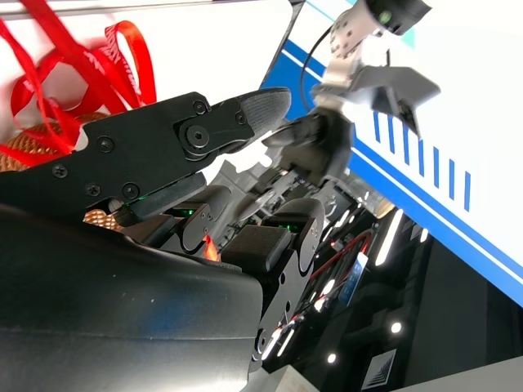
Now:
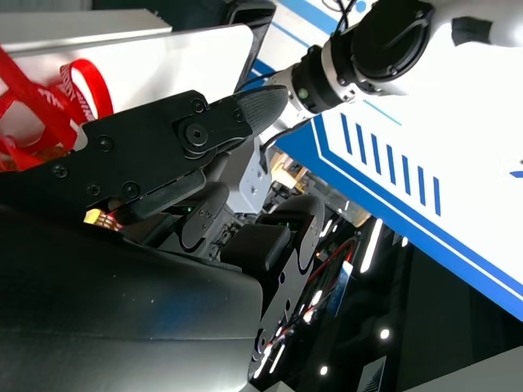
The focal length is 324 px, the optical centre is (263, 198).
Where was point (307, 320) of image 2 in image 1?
[318, 308]
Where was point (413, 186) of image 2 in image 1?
[442, 179]
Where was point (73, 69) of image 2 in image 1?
[118, 31]
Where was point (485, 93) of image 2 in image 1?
out of view
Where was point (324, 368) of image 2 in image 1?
[332, 356]
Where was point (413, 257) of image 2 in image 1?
[431, 253]
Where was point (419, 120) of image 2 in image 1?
[455, 110]
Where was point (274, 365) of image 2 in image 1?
[282, 349]
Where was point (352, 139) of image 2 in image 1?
[382, 128]
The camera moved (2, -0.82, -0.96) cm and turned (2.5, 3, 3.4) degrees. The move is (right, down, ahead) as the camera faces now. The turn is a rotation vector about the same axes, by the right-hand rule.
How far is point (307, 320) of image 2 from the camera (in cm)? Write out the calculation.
Same point in image 1: (318, 308)
Lens distortion: small
With the camera's turn undone = (318, 308) rotated by (-2.5, -3, -3.4) degrees = (308, 320)
Disparity in x = 308 - 307 = 1 px, too small to triangulate
Depth ≈ 435.0 cm
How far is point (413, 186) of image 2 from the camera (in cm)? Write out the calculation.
Same point in image 1: (442, 179)
Lens distortion: small
With the camera's turn undone = (442, 179) rotated by (-2.5, -3, -3.4) degrees = (419, 184)
Disparity in x = 419 - 413 = 6 px, too small to triangulate
Depth ≈ 114.4 cm
